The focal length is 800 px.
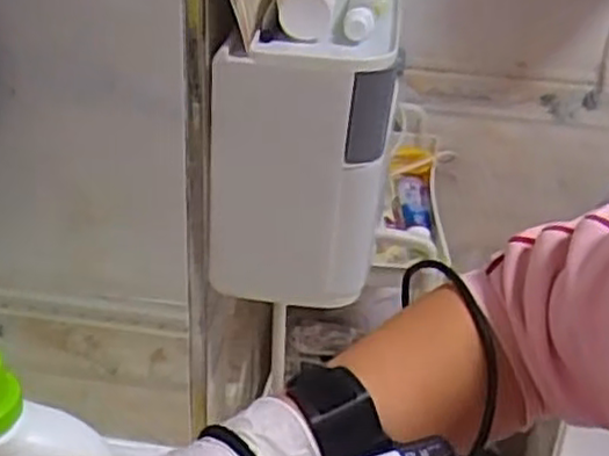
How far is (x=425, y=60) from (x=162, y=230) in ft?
2.52

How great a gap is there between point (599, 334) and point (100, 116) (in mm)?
388

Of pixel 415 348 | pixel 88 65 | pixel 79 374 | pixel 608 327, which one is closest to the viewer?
pixel 608 327

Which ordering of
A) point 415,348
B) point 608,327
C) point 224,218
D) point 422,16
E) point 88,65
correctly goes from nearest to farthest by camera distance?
point 608,327 < point 415,348 < point 88,65 < point 224,218 < point 422,16

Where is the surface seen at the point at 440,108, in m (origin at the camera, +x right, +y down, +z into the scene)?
(0.200, -0.177, 1.215)

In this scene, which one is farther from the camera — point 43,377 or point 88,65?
point 43,377

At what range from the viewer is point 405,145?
1184 mm

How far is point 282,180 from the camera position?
62.6 centimetres

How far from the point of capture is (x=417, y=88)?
1230 millimetres

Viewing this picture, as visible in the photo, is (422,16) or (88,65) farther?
(422,16)

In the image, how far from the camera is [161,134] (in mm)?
605

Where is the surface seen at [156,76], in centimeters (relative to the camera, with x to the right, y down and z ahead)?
(-10.8, -11.0, 57.4)

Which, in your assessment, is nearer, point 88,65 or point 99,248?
point 88,65

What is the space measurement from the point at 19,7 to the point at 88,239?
19.7 cm

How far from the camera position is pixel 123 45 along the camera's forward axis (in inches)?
22.06

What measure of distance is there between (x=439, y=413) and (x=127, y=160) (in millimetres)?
322

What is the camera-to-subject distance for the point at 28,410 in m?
0.59

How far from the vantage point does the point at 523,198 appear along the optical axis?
133.0 cm

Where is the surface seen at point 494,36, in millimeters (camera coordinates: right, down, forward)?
(313, -316, 1365)

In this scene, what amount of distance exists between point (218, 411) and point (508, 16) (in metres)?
0.78

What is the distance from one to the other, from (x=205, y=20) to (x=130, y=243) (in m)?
0.20

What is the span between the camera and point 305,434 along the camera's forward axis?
0.40 meters

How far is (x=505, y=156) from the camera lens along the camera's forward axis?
126.9 centimetres
